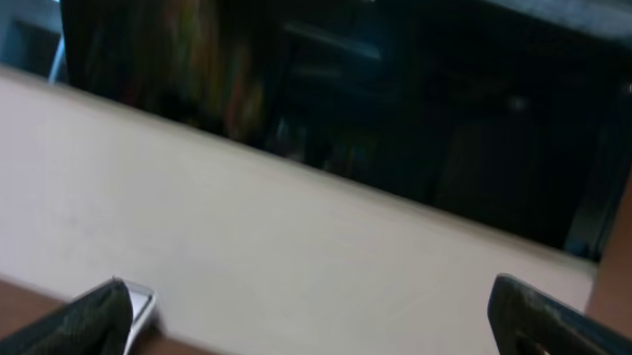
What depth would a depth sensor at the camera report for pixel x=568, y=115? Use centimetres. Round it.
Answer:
70 cm
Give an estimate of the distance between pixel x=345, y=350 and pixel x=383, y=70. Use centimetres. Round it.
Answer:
54 cm
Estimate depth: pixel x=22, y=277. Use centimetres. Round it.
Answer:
65 cm
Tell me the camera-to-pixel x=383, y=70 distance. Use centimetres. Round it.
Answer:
68 cm
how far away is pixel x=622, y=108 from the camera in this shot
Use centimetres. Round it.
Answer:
70 cm
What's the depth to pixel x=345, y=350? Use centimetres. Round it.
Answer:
67 cm
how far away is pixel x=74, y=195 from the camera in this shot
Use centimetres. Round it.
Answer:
65 cm
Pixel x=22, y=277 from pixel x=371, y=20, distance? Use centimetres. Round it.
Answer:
83 cm
